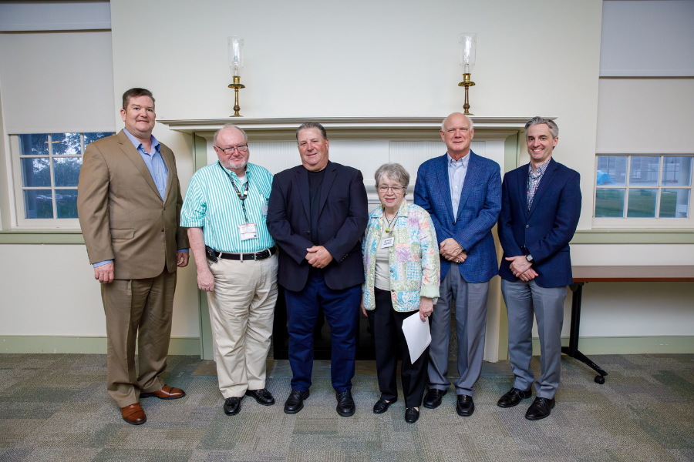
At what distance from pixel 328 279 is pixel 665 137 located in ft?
9.97

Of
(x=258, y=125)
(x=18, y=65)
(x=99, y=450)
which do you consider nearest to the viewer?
(x=99, y=450)

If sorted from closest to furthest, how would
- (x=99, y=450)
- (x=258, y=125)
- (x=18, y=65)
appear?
1. (x=99, y=450)
2. (x=258, y=125)
3. (x=18, y=65)

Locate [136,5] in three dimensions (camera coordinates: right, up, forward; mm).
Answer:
(-1609, 1721, 3055)

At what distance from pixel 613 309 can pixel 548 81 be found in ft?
6.32

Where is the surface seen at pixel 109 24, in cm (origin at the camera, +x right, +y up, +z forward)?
(-190, 166, 320)

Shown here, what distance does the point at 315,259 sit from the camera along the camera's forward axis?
2.22 metres

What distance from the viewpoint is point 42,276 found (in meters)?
3.36

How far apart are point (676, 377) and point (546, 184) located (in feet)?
6.24

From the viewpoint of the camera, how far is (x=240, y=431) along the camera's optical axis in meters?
2.23

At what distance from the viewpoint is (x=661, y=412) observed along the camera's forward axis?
2.42m

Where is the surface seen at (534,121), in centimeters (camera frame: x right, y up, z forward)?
(108, 63, 230)

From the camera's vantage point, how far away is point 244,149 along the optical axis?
2.32 m

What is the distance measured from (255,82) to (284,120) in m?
0.59

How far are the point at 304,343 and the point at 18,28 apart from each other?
11.3 ft

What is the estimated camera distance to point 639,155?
130 inches

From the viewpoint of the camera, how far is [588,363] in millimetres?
2895

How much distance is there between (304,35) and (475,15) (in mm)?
1295

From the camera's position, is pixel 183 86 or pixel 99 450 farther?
pixel 183 86

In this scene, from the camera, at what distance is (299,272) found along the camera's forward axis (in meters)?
2.33

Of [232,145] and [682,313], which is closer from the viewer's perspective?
[232,145]

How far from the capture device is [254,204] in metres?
2.38

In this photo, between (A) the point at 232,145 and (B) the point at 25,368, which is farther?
(B) the point at 25,368
